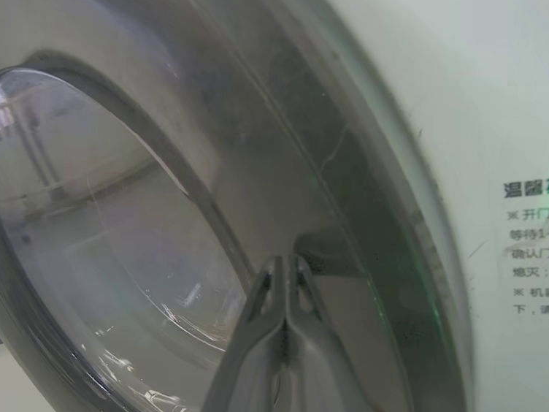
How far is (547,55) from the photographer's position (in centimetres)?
6.9

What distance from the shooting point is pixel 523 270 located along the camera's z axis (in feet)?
0.281

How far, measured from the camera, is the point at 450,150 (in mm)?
80

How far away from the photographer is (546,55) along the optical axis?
2.74 inches

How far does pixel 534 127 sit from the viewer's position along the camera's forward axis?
75 mm

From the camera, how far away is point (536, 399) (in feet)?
0.325

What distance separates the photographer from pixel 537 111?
0.243ft

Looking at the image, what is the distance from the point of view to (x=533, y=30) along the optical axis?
69 millimetres

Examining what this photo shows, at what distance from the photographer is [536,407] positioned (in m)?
0.100
